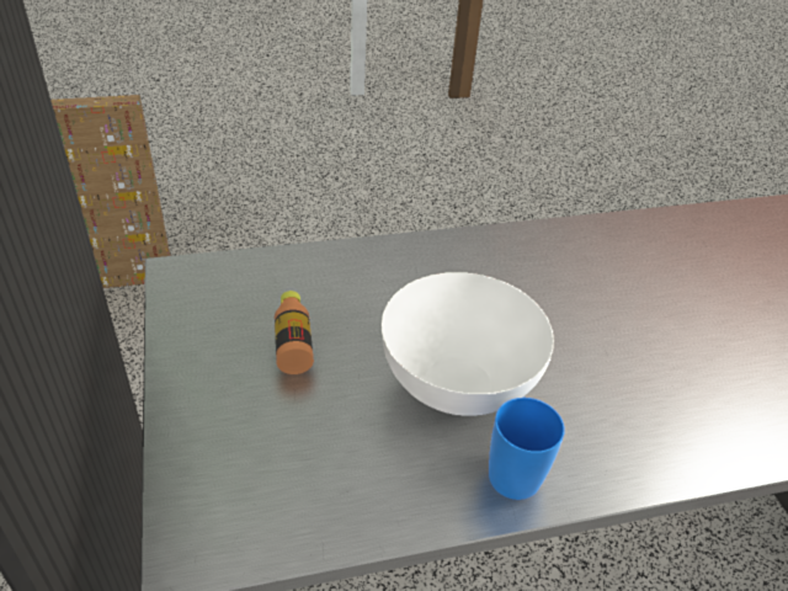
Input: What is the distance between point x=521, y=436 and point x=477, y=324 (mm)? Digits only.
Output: 203
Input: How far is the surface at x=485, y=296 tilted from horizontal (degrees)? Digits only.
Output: 75
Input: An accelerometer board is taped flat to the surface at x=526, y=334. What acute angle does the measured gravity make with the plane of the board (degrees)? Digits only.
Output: 25
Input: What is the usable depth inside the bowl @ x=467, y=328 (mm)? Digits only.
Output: 110
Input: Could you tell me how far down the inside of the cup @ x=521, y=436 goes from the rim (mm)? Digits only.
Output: 104
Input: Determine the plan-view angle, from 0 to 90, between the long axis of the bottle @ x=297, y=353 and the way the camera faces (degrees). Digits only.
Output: 12
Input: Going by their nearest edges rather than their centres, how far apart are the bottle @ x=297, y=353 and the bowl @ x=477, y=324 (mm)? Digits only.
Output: 107
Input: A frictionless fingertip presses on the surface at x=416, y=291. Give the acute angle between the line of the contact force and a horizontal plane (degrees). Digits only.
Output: 8
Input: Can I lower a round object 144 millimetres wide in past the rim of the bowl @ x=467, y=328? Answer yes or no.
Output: Yes.
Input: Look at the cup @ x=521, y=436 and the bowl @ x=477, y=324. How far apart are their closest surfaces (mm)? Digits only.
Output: 10
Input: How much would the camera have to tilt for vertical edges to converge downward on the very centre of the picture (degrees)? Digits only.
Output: 48
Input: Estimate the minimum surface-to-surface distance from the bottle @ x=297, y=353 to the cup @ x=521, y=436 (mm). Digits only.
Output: 277
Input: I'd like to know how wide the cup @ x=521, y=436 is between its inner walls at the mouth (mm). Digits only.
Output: 78
